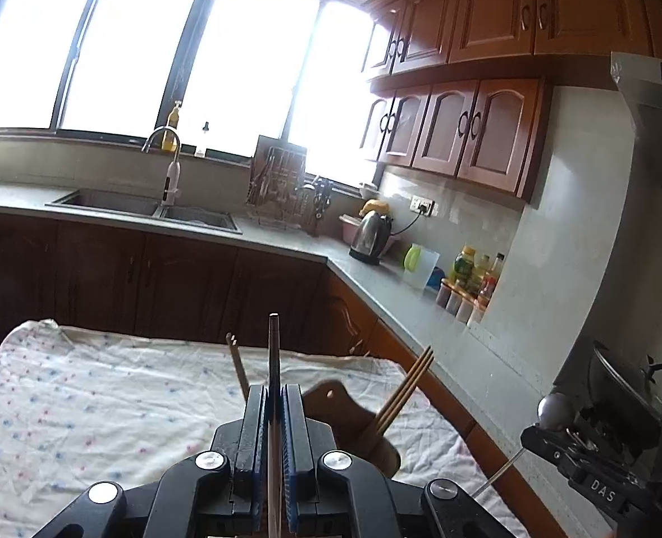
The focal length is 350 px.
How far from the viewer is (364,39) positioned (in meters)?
1.717

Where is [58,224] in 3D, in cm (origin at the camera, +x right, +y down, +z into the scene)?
(-95.3, -19.2, 95.2)

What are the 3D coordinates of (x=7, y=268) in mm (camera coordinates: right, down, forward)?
(-1220, -46, 895)

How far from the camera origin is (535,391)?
0.777 metres

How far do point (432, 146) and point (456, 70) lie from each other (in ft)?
1.149

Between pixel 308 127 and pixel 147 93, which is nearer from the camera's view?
pixel 147 93

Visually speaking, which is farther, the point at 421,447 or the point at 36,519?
the point at 421,447

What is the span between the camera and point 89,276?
106.4cm

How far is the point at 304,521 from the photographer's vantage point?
0.199 ft

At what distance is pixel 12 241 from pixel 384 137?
1728 mm

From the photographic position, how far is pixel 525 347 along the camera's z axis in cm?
87.3

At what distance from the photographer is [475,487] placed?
0.451m

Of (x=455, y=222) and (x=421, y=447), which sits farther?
(x=455, y=222)

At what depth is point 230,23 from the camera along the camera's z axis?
5.148 feet

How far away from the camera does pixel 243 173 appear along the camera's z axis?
5.542 ft

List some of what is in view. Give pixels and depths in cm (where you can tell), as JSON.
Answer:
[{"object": "thin metal utensil handle", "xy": [273, 364]}, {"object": "wide bare stretch", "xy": [90, 404], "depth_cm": 35.6}]

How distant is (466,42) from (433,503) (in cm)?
137.8

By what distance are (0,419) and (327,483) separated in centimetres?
46.0
